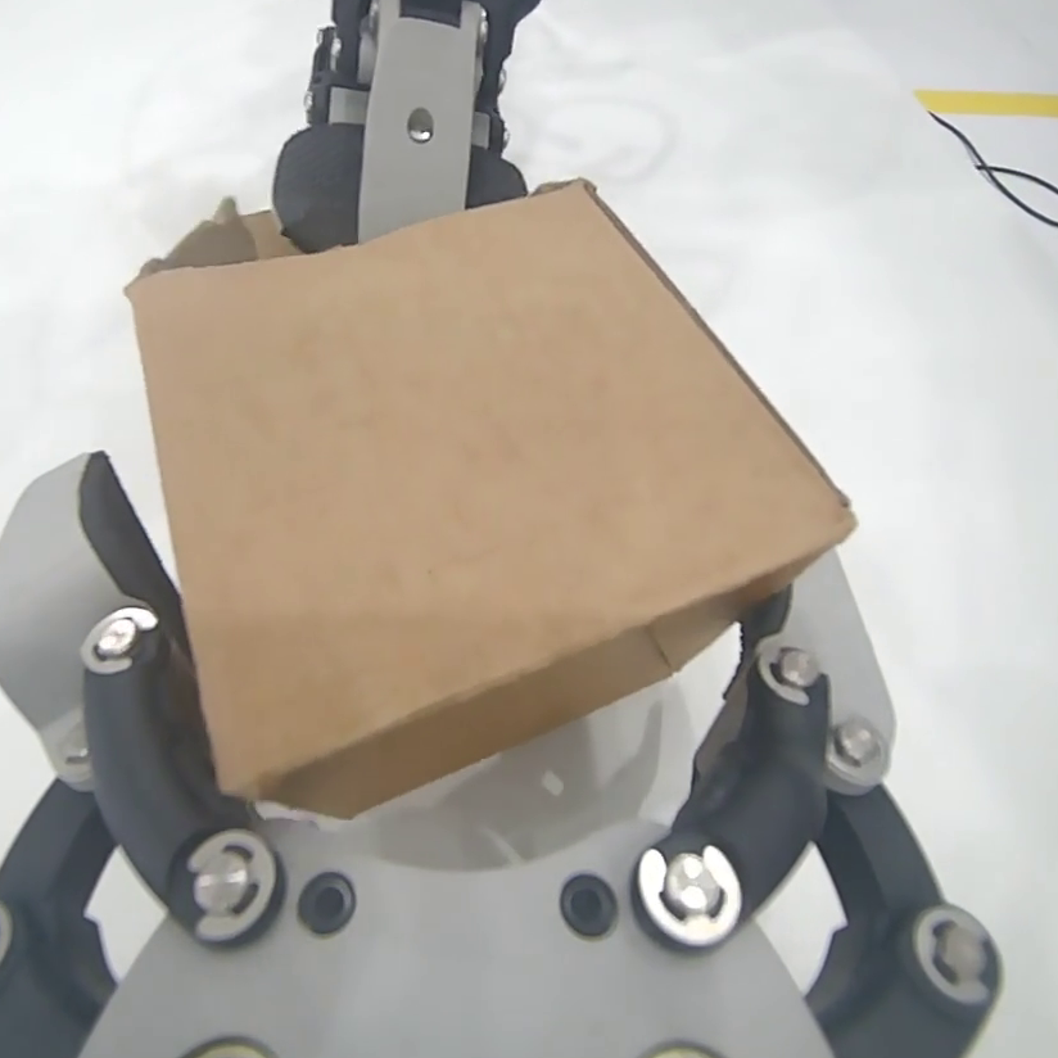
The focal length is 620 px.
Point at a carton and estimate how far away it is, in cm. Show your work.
Location: (478, 451)
Endpoints: (176, 563), (786, 425)
Size in the image = sqrt((786 - 176)**2 + (563 - 425)**2) = 625 px
Physical size ~ 8.5 cm
Distance = focal length * physical size / size in the image = 620 * 8.5 / 625 = 8.4 cm
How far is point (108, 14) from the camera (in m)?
0.322
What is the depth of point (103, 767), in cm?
6.7
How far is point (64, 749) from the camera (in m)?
0.076
